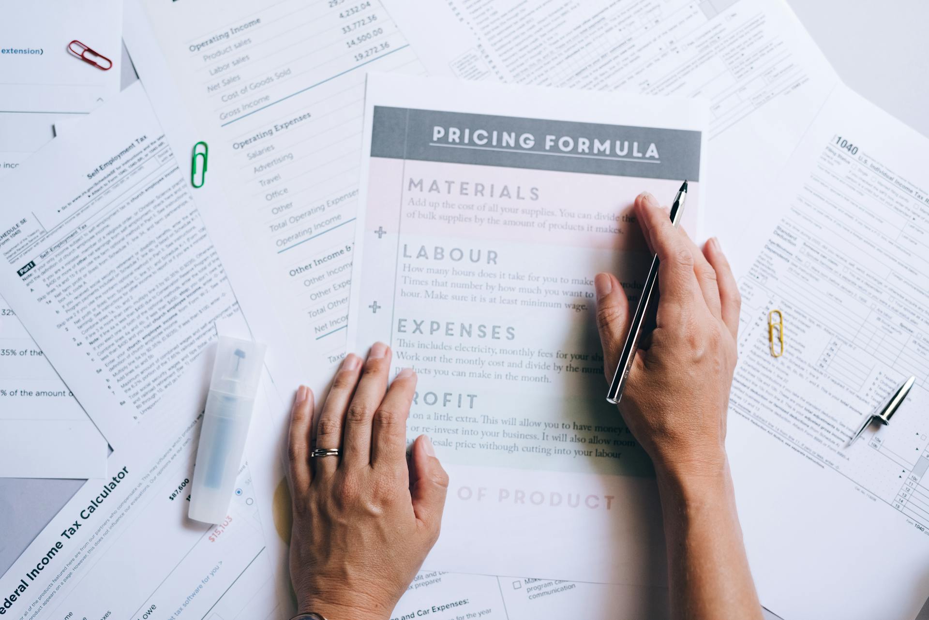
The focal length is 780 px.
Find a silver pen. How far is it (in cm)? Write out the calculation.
Pixel: (642, 309)
Edges: (610, 402), (685, 181)
Span in the image = √((685 - 610)² + (402 - 181)²) = 233 px
Actual span ≈ 13.8 cm
Depth = focal length · actual span / span in the image = 780 · 13.8 / 233 = 46.2 cm
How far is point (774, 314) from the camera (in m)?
0.50
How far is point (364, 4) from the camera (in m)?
0.50
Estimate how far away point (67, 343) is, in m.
0.49
